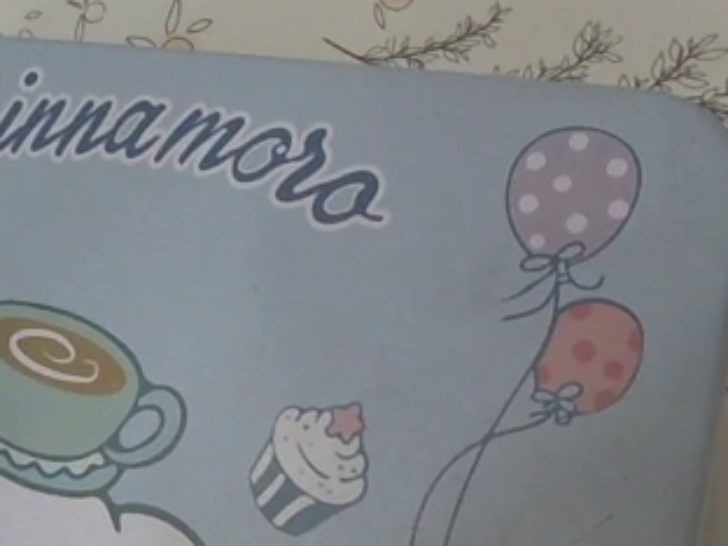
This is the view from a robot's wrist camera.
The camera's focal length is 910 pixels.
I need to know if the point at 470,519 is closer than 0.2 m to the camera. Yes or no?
Yes
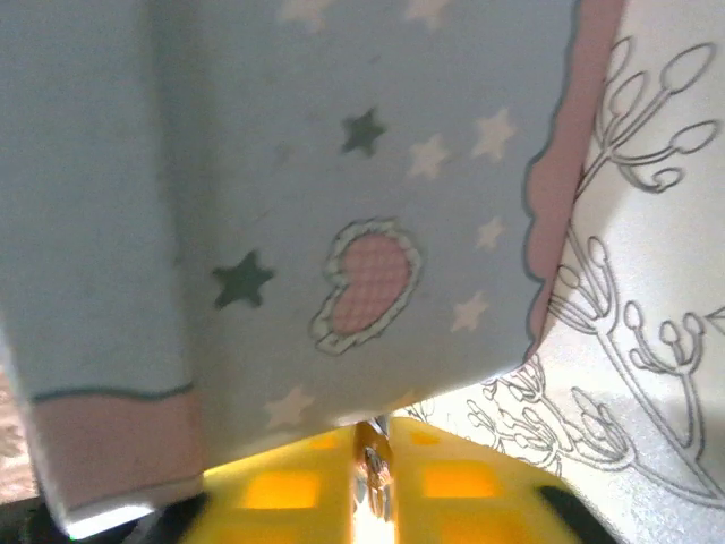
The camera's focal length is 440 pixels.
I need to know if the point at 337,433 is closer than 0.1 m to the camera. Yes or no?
Yes
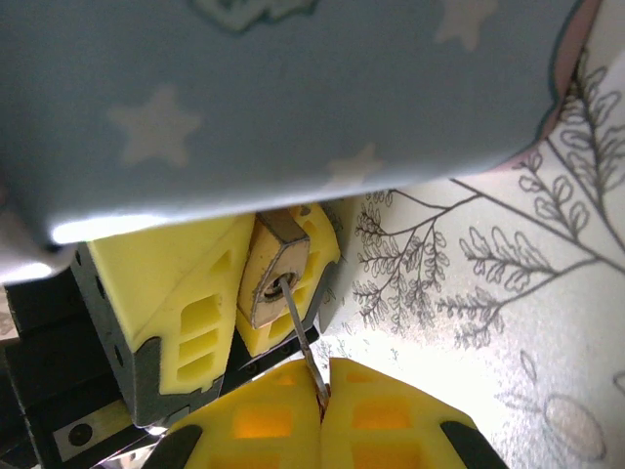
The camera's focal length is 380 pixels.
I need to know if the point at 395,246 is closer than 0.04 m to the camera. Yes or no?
No
